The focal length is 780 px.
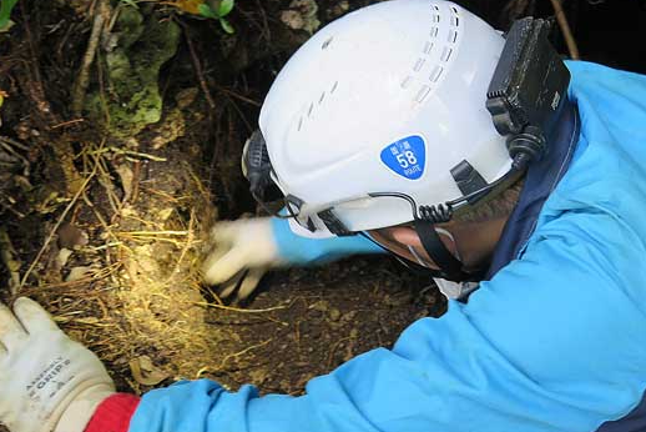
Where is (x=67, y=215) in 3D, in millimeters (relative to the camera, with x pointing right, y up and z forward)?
(-742, 3, 2312)

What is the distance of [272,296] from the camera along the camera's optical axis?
8.48ft

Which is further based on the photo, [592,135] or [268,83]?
[268,83]

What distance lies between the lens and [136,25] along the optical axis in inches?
89.2

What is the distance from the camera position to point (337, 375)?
1500 millimetres

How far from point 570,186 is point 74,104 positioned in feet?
4.78

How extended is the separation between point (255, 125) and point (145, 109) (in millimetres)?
495

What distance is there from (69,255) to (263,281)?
644 millimetres

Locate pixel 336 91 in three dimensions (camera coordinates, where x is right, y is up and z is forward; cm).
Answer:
(3, 26, 162)

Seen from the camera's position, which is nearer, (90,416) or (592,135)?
(592,135)

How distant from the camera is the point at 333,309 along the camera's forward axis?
2.53 metres

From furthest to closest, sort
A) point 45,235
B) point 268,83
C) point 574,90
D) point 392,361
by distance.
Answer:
point 268,83, point 45,235, point 574,90, point 392,361

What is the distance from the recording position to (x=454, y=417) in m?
1.37

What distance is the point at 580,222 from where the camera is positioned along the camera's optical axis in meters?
1.42

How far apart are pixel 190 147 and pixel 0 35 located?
0.69 m

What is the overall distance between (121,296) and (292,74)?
3.17 feet

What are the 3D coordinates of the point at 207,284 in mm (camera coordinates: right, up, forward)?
(-367, -216, 2521)

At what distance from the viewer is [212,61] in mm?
2587

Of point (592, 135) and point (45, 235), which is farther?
point (45, 235)

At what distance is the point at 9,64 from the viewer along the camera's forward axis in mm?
2101

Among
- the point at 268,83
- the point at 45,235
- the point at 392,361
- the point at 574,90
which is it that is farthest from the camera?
the point at 268,83

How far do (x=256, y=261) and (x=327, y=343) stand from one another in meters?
0.35

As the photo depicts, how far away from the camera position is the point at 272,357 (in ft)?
7.79
